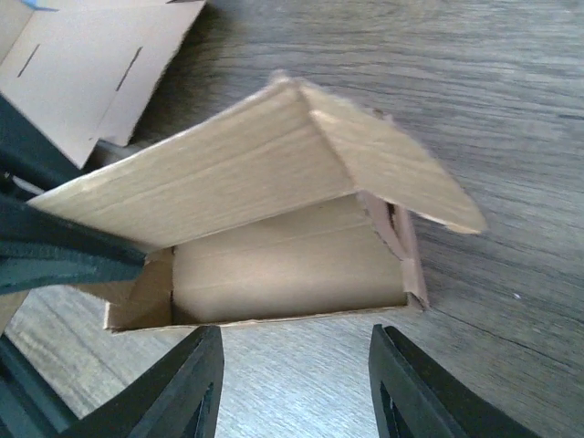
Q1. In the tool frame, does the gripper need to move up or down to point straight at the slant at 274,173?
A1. Up.

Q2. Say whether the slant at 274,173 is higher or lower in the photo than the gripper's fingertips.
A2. Higher.

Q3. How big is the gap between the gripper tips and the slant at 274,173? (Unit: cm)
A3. 4.7cm.

